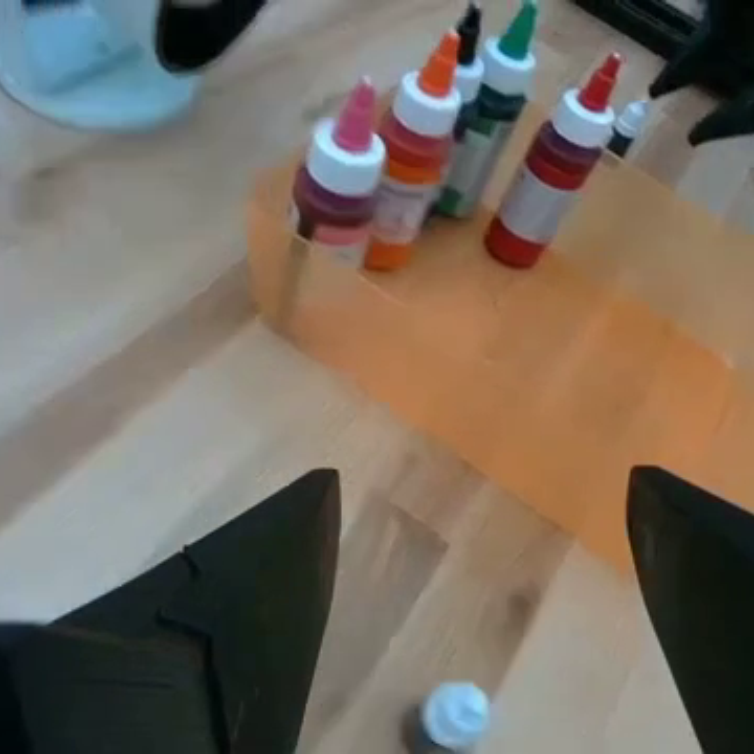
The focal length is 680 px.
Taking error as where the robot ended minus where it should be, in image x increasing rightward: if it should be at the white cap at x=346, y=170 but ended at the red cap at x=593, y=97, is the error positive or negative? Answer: positive
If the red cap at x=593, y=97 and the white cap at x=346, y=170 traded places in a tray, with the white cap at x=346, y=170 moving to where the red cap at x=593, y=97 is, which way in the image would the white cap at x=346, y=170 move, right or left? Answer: right
